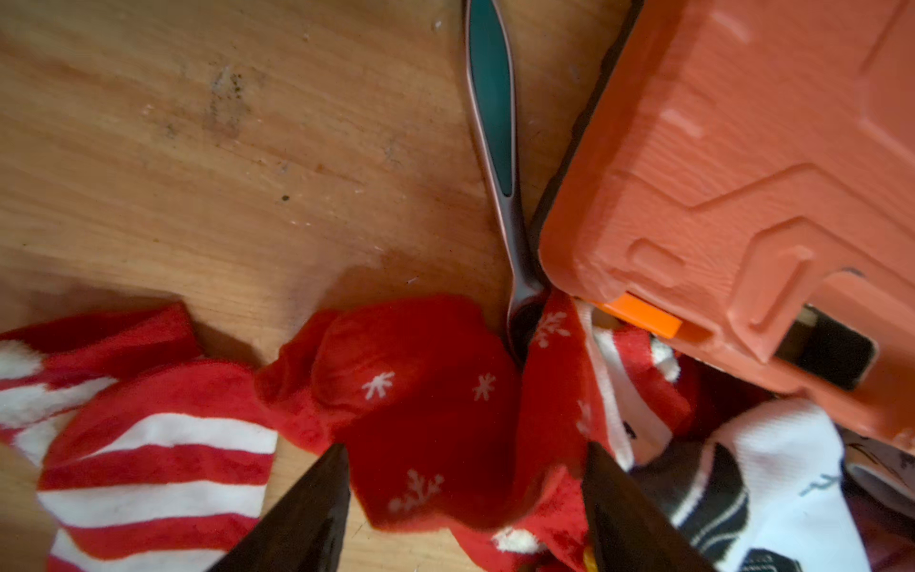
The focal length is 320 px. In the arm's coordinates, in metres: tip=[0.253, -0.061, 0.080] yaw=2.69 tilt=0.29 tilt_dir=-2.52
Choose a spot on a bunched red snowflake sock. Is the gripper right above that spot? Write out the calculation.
Bunched red snowflake sock: pixel (420, 397)
Where the gripper would land: (457, 425)
Gap right in the image ≈ -0.011 m
Gap up in the image ≈ 0.007 m
Image right, in the arm's axes = (cos(yaw), sin(yaw)) = (cos(2.69), sin(2.69)) = (-0.900, 0.436)
Image up, in the arm's axes = (-sin(yaw), cos(yaw)) = (-0.436, -0.900)
Move = gap right × image right + gap up × image up = -0.011 × (-0.900, 0.436) + 0.007 × (-0.436, -0.900) = (0.007, -0.011) m
New position = tip + move = (0.253, -0.061) + (0.007, -0.011) = (0.260, -0.072) m
Distance to move = √(0.007² + (-0.011)²) = 0.013 m
Lined up (within 0.02 m)? 0.013 < 0.02, so yes
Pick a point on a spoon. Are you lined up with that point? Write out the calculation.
Spoon: pixel (490, 98)
Where the gripper would land: (457, 425)
Gap right in the image ≈ 0.018 m
Gap up in the image ≈ 0.107 m
Image right, in the arm's axes = (cos(yaw), sin(yaw)) = (cos(2.69), sin(2.69)) = (-0.900, 0.436)
Image up, in the arm's axes = (-sin(yaw), cos(yaw)) = (-0.436, -0.900)
Move = gap right × image right + gap up × image up = 0.018 × (-0.900, 0.436) + 0.107 × (-0.436, -0.900) = (-0.063, -0.088) m
New position = tip + move = (0.253, -0.061) + (-0.063, -0.088) = (0.190, -0.149) m
Distance to move = √((-0.063)² + (-0.088)²) = 0.108 m
Lined up (within 0.02 m)? 0.108 ≥ 0.02, so no
